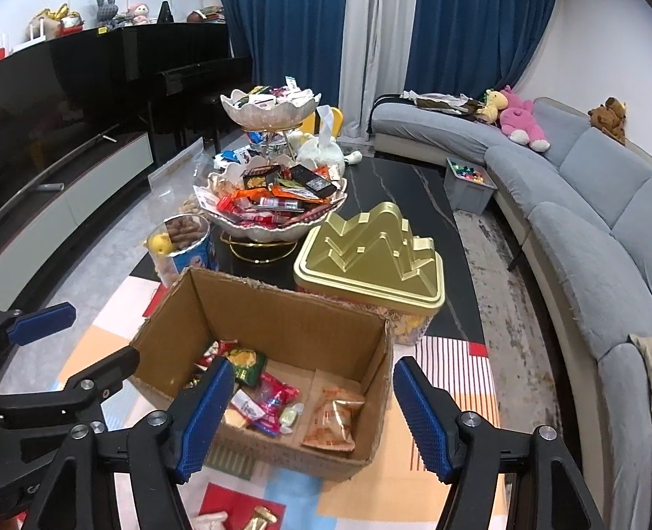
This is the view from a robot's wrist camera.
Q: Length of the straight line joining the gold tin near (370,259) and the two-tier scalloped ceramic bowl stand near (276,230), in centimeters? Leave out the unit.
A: 16.4
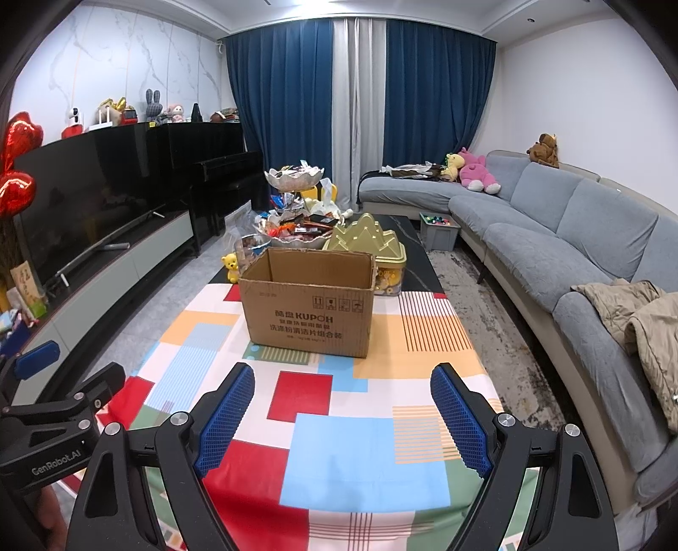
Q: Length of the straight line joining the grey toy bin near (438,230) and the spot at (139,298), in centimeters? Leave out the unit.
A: 208.7
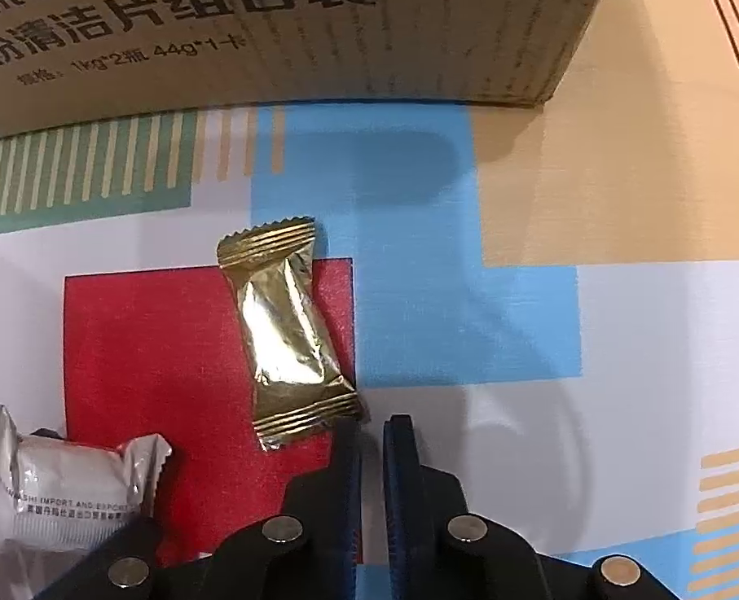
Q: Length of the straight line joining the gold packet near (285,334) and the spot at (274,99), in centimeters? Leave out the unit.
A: 6.7
